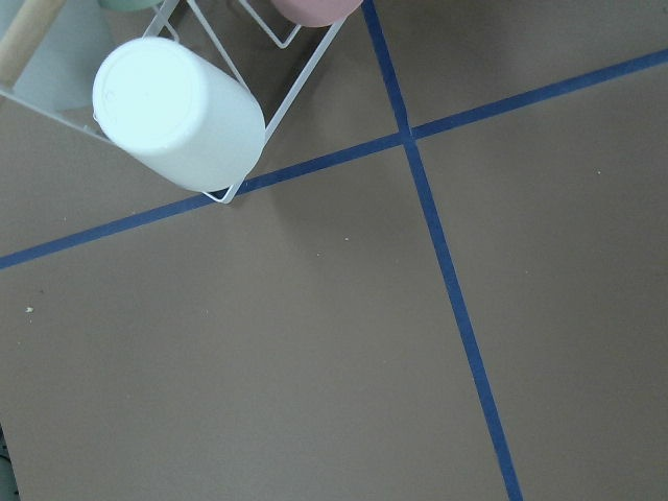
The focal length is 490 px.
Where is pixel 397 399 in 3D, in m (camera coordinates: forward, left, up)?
(0.375, -0.048, -0.113)

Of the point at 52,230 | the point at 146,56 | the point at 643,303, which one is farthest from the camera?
the point at 52,230

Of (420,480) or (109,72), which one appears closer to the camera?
(109,72)

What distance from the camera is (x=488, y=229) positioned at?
369 millimetres

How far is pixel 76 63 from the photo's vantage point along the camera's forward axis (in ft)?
0.936

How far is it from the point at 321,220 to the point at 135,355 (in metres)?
0.190

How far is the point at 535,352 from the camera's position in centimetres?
36.4

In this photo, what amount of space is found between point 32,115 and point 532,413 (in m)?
0.474

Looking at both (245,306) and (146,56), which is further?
(245,306)

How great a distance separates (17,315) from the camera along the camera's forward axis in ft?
1.354

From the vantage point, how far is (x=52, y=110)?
0.931 feet

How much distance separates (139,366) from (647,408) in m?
0.393

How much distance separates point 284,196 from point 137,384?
0.196 metres

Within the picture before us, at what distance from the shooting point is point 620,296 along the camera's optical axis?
35.7cm

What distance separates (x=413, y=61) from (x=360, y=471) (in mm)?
321

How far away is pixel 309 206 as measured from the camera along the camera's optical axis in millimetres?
385

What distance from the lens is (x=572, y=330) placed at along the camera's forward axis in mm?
361

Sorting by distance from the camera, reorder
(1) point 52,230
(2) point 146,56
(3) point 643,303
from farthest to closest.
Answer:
(1) point 52,230, (3) point 643,303, (2) point 146,56

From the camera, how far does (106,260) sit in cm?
40.4

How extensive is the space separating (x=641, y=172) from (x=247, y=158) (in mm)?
285

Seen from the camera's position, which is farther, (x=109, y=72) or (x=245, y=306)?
(x=245, y=306)

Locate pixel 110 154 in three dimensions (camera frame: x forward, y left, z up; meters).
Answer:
(0.405, 0.187, 0.082)

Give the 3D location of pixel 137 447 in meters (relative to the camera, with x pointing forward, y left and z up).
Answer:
(0.399, 0.162, -0.160)
